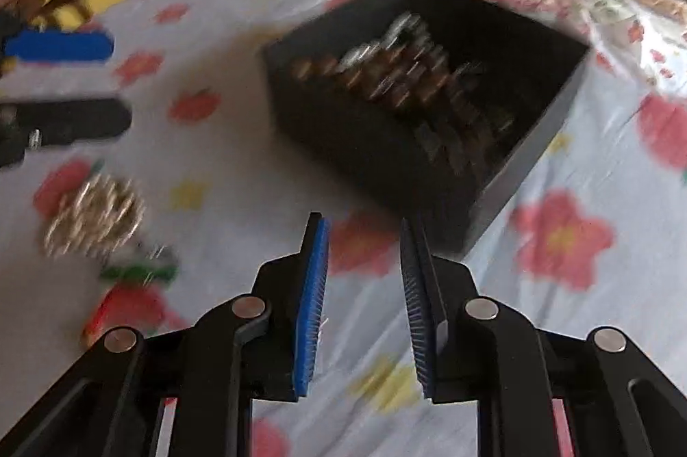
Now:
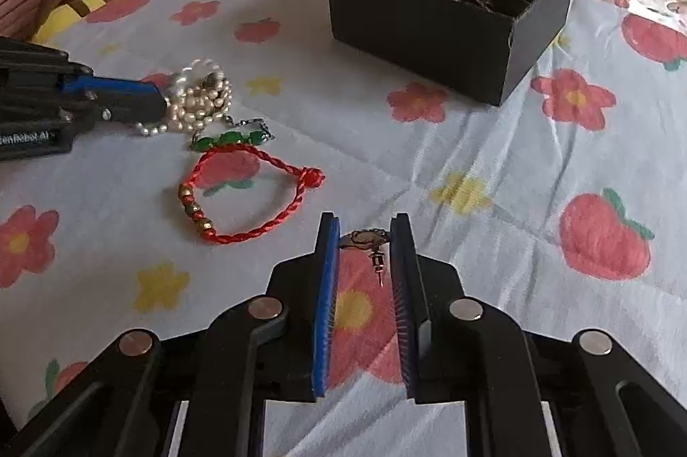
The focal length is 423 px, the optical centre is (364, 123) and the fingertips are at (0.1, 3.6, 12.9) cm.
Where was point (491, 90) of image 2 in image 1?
[451, 235]
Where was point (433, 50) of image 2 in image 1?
[383, 182]
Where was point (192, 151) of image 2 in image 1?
[100, 282]
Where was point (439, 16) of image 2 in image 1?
[390, 153]
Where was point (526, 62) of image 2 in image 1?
[508, 190]
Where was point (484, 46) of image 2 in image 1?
[447, 191]
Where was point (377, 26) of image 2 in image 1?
[320, 138]
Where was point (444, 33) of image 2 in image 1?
[397, 169]
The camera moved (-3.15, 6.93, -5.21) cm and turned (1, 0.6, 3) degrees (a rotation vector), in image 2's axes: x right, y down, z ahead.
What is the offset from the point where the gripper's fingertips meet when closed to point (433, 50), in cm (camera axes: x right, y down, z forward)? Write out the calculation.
Same point in image 1: (383, 182)
Lens distortion: small
Corrected for the turn = (383, 182) rotated by (-1, -0.6, -3) degrees = (382, 189)
Shift in y = 189 - 50 = 139 px
Pixels from centre = 189 - 123 = 66 px
Depth = (focal length · move down - pixels from centre · move ahead) / shift = (423 · 6.93 - 66 · (-5.21)) / 139 = (2931.39 - (-343.86)) / 139 = 3275.25 / 139 = 23.6 cm
Right of the camera = (x - centre x) · depth / focal length = (433 - 364) · 23.6 / 423 = 3.8 cm
Down from the camera = (y - centre y) · depth / focal length = (50 - 123) · 23.6 / 423 = -4.1 cm
From the fingertips = (right, down, depth) - fingertips = (3.8, -4.1, 23.6) - (0.1, 3.6, 12.9) = (3.7, -7.7, 10.7) cm
Would the fingertips close on that exact spot? no
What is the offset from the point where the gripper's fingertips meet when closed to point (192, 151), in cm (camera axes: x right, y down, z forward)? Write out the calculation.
Same point in image 1: (100, 282)
Lens distortion: too large to triangulate
Estimated depth ≈ 21.5 cm
Right of the camera ≈ -9.3 cm
Down from the camera ≈ 1.5 cm
From the fingertips = (right, down, depth) - fingertips = (-9.3, 1.5, 21.5) - (0.1, 3.6, 12.9) = (-9.4, -2.1, 8.6) cm
Would the fingertips close on that exact spot? no
